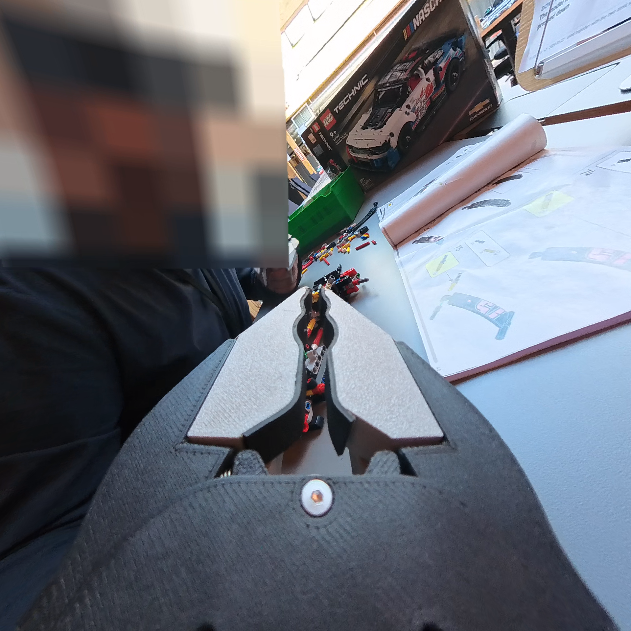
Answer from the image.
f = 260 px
The image puts the spot at (466, 303) at a depth of 20.2 cm.
The camera sees the spot at (387, 449) at a depth of 6.3 cm.
Of the two, the spot at (496, 405) and the spot at (613, 29), the farther is the spot at (613, 29).
From the viewpoint of this photo, the spot at (542, 238) is 19.9 cm away.
Seen from the camera, the spot at (464, 414) lies at a depth of 7.0 cm.
The z-distance from the camera to the spot at (242, 469) is 5.7 cm.
The direct distance between the spot at (542, 238) and the spot at (466, 303) works out to 7.3 cm.
